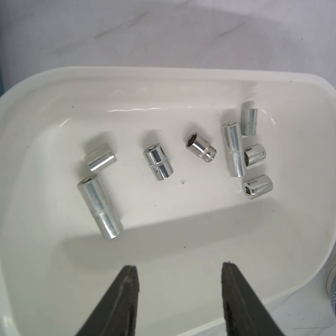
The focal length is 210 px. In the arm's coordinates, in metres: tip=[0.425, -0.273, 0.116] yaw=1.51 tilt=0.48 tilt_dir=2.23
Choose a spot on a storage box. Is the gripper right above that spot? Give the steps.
Storage box: at (156, 251)
Going straight down, the gripper lands at: (132, 200)
Gap right in the image ≈ 0.021 m
Gap up in the image ≈ -0.050 m
Image right, in the arm's axes = (cos(yaw), sin(yaw)) = (cos(1.51), sin(1.51)) = (0.061, 0.998)
Image up, in the arm's axes = (-sin(yaw), cos(yaw)) = (-0.998, 0.061)
Move = gap right * image right + gap up * image up = 0.021 * (0.061, 0.998) + (-0.050) * (-0.998, 0.061) = (0.051, 0.018) m
New position = tip + move = (0.425, -0.273) + (0.051, 0.018) = (0.476, -0.255) m
Length of the move = sqrt(0.051^2 + 0.018^2) = 0.054 m
Lined up (within 0.02 m)? 0.054 >= 0.02, so no
